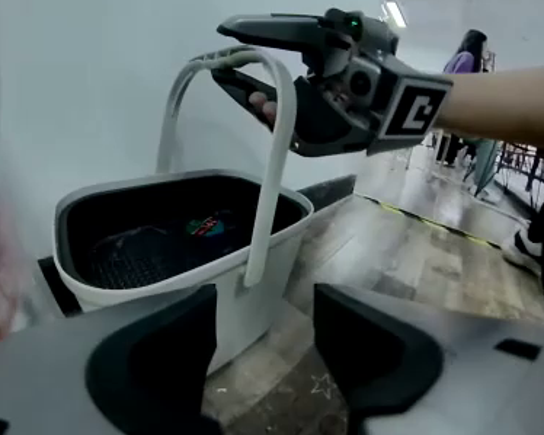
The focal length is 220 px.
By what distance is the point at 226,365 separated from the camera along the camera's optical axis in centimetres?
26.4

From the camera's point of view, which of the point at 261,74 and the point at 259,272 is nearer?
the point at 259,272

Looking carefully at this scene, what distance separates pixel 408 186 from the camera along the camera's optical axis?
1.264m

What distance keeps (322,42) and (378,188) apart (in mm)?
1115

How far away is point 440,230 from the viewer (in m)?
0.722

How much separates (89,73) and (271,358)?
1.401 ft

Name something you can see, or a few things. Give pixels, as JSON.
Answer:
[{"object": "hall", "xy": [476, 56]}]

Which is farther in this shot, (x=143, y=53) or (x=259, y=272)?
(x=143, y=53)

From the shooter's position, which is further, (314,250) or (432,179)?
(432,179)

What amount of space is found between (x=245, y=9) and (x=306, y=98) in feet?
0.873

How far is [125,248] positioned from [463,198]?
5.902ft

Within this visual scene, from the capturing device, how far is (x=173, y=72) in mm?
245

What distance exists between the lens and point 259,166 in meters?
0.456

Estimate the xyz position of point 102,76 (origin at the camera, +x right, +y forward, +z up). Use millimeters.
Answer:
(-204, 186, 160)

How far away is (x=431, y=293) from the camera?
1.414 ft

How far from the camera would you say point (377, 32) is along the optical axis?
4.89 inches

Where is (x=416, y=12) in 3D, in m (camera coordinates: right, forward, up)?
(3.437, 3.166, 4.539)

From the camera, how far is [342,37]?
0.131 m
